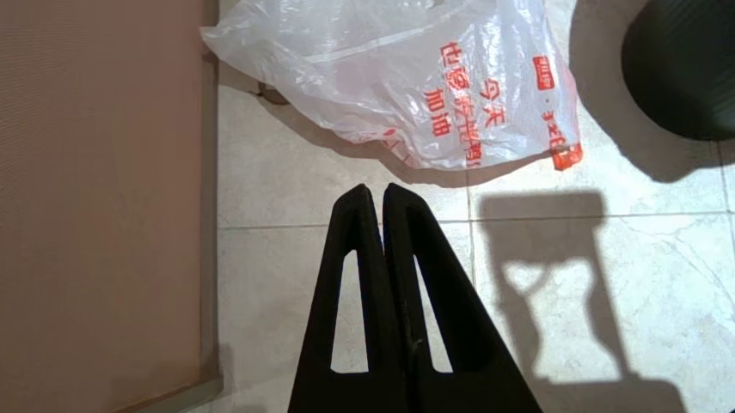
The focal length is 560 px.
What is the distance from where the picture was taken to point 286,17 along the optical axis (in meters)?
0.664

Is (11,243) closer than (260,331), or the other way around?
(11,243)

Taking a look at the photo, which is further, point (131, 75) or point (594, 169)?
point (594, 169)

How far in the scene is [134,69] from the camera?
46.3cm

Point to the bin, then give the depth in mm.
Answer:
[714,75], 573 mm

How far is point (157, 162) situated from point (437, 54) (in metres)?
0.299

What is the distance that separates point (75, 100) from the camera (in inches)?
14.50

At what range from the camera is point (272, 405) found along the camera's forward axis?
625 millimetres

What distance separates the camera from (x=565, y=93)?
64.9cm

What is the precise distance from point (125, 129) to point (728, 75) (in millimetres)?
549

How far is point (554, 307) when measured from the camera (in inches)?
26.08

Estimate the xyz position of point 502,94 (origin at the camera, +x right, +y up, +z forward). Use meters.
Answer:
(0.134, 0.113, 0.587)

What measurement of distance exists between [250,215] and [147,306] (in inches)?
8.86

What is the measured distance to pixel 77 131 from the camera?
371mm

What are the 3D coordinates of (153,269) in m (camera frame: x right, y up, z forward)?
(-0.189, -0.055, 0.480)

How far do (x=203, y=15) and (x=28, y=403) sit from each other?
1.639 feet

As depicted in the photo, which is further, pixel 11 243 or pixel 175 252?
pixel 175 252

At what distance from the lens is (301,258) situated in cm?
66.2
